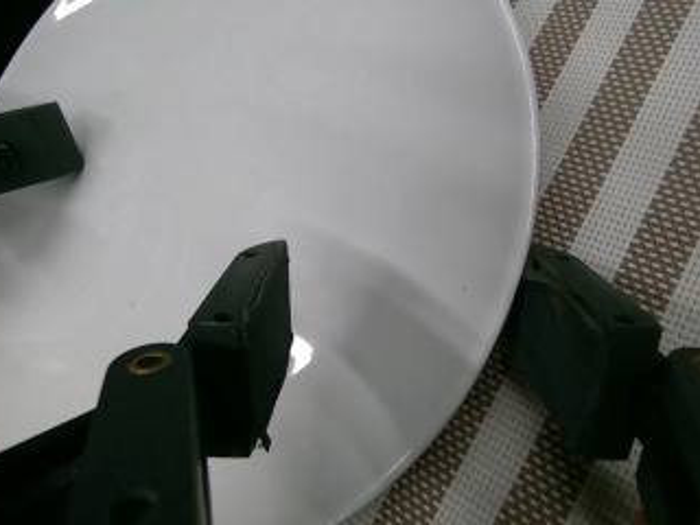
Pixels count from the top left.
| pixel <353, 224> camera range (m) | 0.114 |
| the plate at <261, 121> → pixel <427, 252> length (m) | 0.083 |
| the plate at <261, 121> depth (from camera) (m) | 0.152 |
| pixel <427, 252> distance from viewpoint (m) | 0.096 |
| camera depth of pixel <596, 486> (m) | 0.093 |
| proximity winner pixel <652, 386> vs pixel <75, 337> | pixel <652, 386> |
| pixel <427, 195> distance from lens (m) | 0.100 |
| pixel <469, 121> depth (m) | 0.097 |
